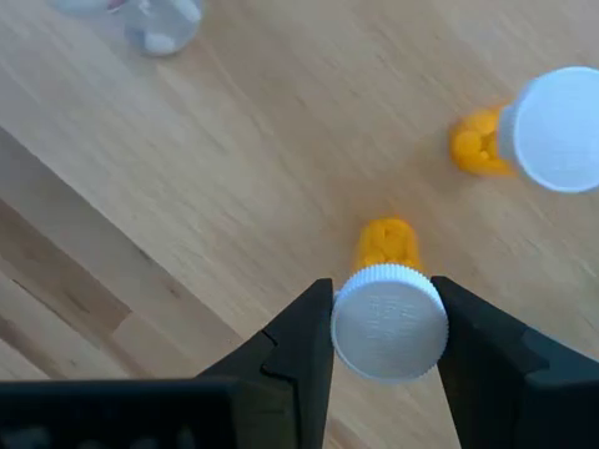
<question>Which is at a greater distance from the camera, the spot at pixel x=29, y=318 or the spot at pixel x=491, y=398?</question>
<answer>spot at pixel x=29, y=318</answer>
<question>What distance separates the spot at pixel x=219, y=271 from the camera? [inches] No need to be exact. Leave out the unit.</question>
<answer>6</answer>
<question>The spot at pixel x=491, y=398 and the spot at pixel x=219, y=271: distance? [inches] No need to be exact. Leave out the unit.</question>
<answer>4</answer>
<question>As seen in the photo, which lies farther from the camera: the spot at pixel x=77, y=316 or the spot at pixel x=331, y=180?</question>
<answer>spot at pixel x=77, y=316</answer>
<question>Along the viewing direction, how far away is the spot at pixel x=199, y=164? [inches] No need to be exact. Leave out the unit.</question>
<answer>6</answer>
